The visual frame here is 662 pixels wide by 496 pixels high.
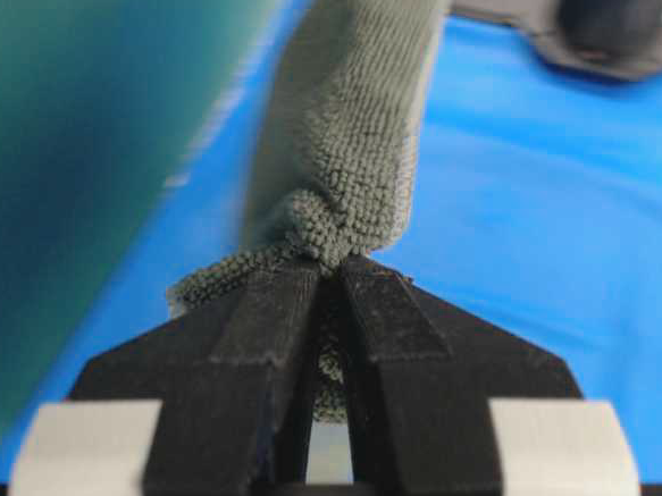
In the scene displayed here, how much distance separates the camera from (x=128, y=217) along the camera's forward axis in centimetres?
59.4

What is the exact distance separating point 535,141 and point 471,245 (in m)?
0.149

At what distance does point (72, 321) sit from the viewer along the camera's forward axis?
0.560 metres

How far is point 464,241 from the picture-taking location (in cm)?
64.0

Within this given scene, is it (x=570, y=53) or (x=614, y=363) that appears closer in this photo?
(x=614, y=363)

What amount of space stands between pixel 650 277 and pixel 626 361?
8.6 centimetres

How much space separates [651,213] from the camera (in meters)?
0.660

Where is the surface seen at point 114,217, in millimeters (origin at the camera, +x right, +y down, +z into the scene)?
(-173, -24, 572)

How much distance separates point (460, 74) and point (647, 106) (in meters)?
0.194

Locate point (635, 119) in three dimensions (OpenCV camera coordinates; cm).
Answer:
(30.8, -13.0, 73.3)

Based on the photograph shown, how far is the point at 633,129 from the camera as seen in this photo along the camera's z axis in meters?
0.724

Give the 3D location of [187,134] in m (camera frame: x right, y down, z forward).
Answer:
(-0.127, -0.101, 0.639)

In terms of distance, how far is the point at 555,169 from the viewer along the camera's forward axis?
2.270ft

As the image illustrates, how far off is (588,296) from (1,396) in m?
0.459

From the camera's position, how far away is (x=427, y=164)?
0.693 meters

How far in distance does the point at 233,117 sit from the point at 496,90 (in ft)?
0.901

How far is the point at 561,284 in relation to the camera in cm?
60.7

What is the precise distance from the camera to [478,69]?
2.535 feet

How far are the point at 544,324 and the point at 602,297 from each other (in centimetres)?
5.4
